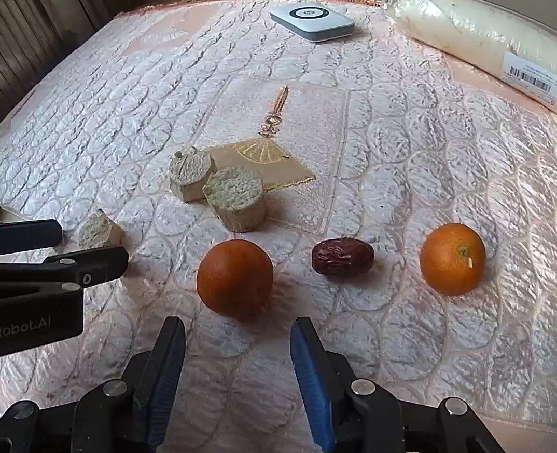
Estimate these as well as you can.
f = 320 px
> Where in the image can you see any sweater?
sweater not found
> At which pixel can you see the red date, and how far away, in mm?
342,257, 140 millimeters
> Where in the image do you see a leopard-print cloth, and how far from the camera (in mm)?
not visible
> Where along the depth axis is the orange seen at 235,278, counting from the camera? Report lengths in mm.
124 millimeters
